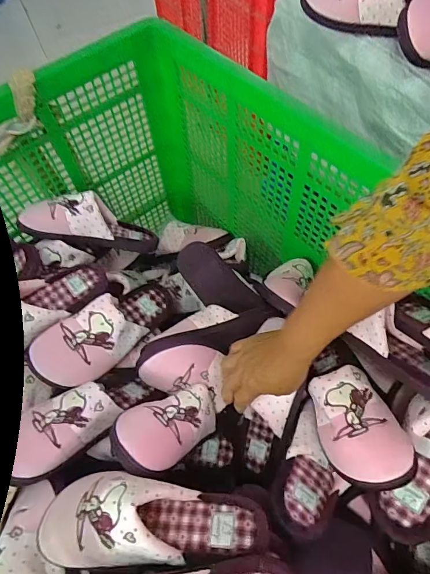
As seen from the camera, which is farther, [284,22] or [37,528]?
[284,22]

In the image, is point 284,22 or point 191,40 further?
point 284,22

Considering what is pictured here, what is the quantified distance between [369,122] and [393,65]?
90 millimetres

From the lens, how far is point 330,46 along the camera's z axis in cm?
63.8

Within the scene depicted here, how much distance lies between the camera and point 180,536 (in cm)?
40.0

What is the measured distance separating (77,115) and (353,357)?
0.608 m

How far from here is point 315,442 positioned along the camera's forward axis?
0.521 m

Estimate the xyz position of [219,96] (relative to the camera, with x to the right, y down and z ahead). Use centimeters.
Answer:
(0.8, -30.1, 60.7)

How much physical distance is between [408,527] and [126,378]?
1.410 ft

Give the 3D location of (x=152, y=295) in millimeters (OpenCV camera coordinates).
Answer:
(-110, 15, 671)

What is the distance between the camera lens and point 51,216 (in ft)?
2.166

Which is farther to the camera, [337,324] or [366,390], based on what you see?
[366,390]

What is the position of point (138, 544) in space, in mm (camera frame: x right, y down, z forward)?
(-73, 246, 365)

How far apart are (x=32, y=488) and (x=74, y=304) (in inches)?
9.86

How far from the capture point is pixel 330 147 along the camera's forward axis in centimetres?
50.2

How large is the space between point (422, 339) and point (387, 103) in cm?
37.0

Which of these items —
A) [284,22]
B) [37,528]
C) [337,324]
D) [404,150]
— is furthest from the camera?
[284,22]

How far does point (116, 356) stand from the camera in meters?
0.578

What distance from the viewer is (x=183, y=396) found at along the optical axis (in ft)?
1.700

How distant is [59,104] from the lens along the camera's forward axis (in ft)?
2.035

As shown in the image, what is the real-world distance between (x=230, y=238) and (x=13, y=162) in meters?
0.452

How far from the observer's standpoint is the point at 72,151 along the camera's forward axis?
0.699 metres

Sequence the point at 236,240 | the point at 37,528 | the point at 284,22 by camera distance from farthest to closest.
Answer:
the point at 236,240, the point at 284,22, the point at 37,528
